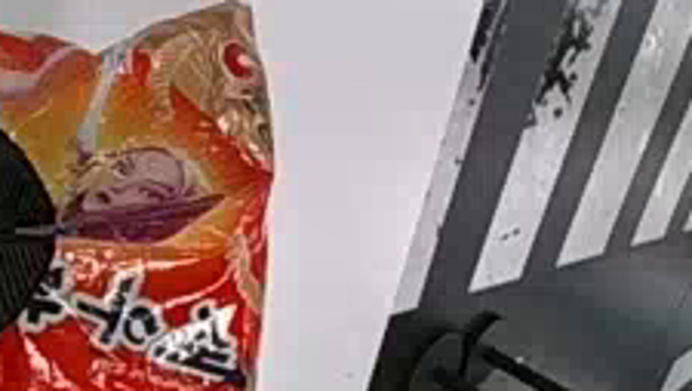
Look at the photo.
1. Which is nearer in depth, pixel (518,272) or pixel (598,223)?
pixel (518,272)
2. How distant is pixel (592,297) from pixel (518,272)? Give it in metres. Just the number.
1.08
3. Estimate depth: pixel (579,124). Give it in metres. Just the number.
2.66
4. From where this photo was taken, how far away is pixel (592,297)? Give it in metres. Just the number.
3.63
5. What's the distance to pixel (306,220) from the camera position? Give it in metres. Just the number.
0.43
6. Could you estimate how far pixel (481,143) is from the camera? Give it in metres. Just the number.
2.14
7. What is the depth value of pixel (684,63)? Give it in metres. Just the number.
3.25
